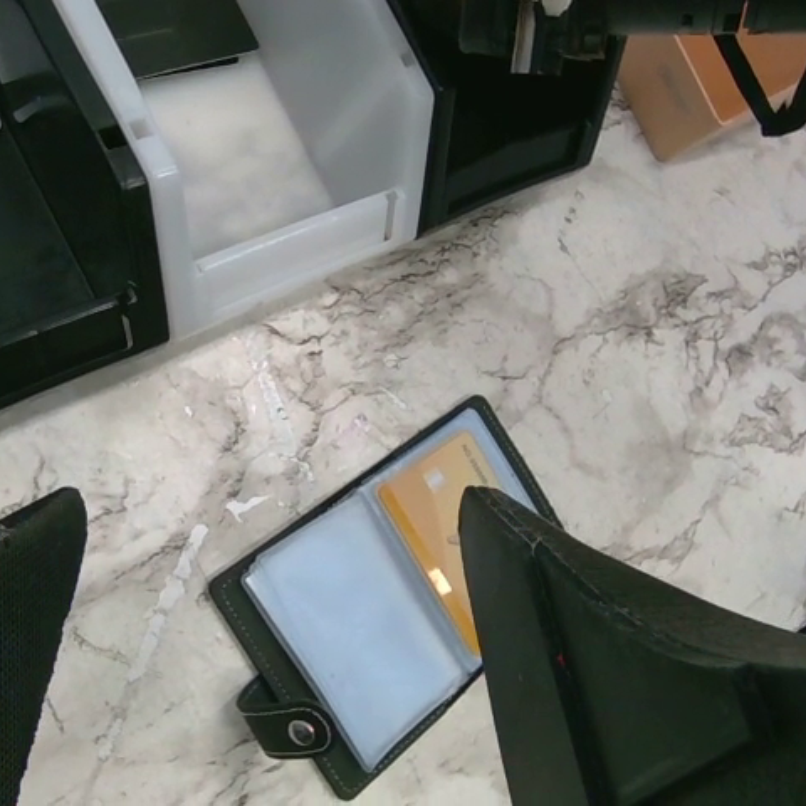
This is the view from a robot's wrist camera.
For the gold credit card, the stationary target, which direction must the card holder seen at column 293, row 722 be moved horizontally in the image?
Answer: right
The gold credit card won't move. To reach it, does the card holder seen at column 293, row 722 go up or down in the image?
Answer: up
